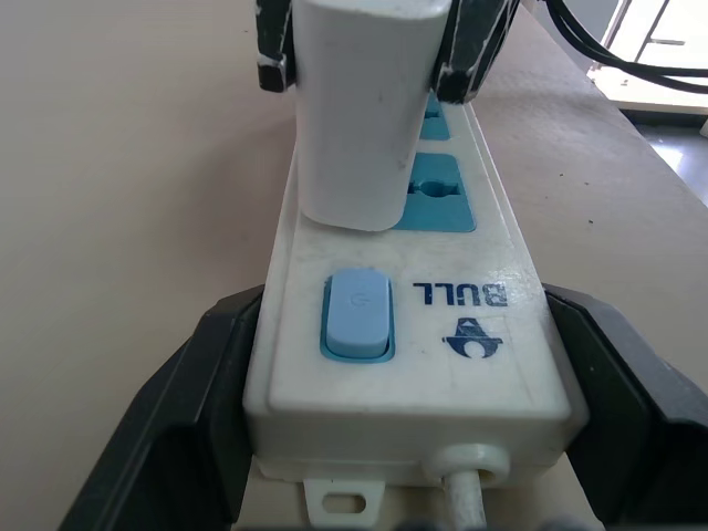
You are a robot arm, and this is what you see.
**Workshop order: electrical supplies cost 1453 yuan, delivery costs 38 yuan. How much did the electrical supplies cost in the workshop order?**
1453 yuan

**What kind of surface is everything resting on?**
A plain, light beige tabletop

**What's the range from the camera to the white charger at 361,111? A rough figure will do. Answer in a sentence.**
The image puts the white charger at 361,111 at a depth of 73 mm.

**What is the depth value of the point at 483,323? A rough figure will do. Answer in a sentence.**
The depth of the point at 483,323 is 81 mm.

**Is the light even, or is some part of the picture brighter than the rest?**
Brighter at the top right corner

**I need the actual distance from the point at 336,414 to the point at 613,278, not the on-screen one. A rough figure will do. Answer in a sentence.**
The point at 613,278 lies at a distance from the point at 336,414 of about 107 mm.

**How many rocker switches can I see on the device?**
There is one rocker switch.

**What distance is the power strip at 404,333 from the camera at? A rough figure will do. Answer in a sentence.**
The depth of the power strip at 404,333 is 79 mm.

